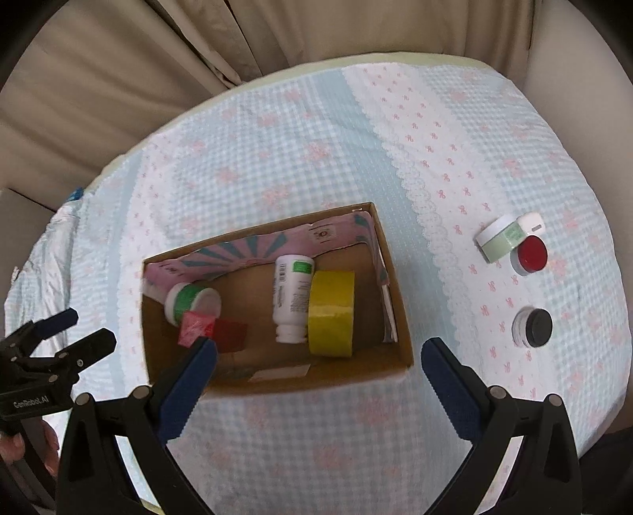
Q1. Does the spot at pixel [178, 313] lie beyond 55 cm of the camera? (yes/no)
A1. no

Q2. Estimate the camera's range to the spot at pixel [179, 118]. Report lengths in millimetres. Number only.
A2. 517

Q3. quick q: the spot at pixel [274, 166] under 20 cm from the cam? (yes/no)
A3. no

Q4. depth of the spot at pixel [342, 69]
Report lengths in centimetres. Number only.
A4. 43.5

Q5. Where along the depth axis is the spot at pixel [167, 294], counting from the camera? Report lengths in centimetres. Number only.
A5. 30.4

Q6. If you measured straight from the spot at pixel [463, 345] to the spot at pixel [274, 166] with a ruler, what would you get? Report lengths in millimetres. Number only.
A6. 405

